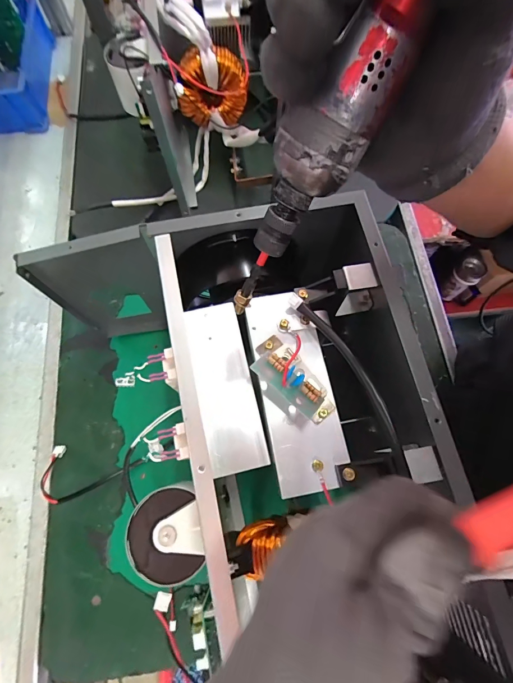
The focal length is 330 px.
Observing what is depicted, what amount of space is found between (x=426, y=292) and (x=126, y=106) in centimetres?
58.8

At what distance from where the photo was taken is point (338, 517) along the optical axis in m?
0.141

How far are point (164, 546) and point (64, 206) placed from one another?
61.5cm

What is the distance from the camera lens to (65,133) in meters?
0.665

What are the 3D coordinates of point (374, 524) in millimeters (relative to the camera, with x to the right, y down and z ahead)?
(49, 77, 138)

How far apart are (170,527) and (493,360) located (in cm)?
42.2

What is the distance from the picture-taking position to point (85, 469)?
0.468 m

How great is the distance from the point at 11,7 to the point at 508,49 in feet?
2.958

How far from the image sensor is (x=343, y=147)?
139 millimetres

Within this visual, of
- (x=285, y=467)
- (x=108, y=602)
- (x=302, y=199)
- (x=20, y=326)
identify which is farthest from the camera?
(x=20, y=326)

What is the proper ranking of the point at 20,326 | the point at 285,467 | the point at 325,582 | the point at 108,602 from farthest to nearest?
the point at 20,326 > the point at 108,602 > the point at 285,467 > the point at 325,582

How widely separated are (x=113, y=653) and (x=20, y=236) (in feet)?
2.139

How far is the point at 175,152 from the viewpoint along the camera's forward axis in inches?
22.92

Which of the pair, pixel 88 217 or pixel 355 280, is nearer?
pixel 355 280

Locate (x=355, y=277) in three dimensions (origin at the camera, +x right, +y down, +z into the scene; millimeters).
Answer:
(93, -60, 311)

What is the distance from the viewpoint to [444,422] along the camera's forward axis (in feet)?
0.853

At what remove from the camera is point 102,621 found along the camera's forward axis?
410 mm

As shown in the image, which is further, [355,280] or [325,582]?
[355,280]

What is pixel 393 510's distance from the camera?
141mm

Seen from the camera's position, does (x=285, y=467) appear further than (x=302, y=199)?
Yes

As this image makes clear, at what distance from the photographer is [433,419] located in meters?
0.263

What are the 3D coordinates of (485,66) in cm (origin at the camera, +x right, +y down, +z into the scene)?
(8.6, -10.3, 12.3)

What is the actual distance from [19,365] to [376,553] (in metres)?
0.577
